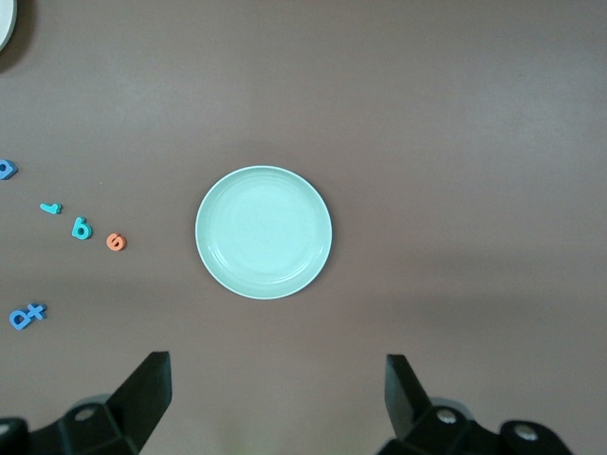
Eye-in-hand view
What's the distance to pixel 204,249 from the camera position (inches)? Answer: 21 in.
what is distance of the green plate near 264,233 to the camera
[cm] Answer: 55 cm.
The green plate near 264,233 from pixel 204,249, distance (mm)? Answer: 91 mm.
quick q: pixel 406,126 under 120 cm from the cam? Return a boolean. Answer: True
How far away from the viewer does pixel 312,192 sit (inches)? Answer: 21 in.
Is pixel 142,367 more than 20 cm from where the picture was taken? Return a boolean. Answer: False
